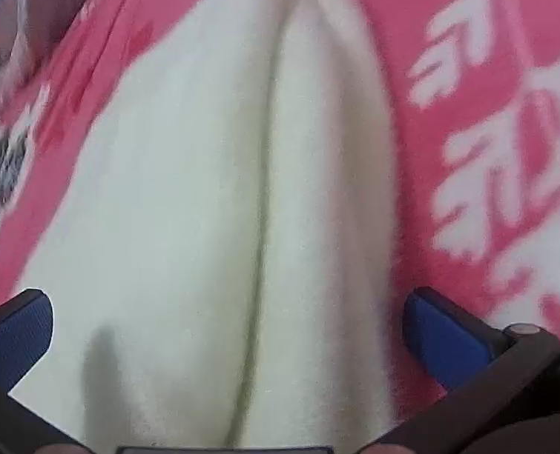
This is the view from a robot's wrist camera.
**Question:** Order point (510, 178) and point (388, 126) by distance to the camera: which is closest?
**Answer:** Point (510, 178)

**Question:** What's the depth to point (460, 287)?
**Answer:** 0.133m

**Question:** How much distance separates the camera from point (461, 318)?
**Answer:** 0.111m

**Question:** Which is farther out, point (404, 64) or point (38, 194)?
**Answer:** Point (38, 194)

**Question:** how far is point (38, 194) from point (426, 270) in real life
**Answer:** 0.492m

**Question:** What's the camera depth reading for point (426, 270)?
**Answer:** 0.143m

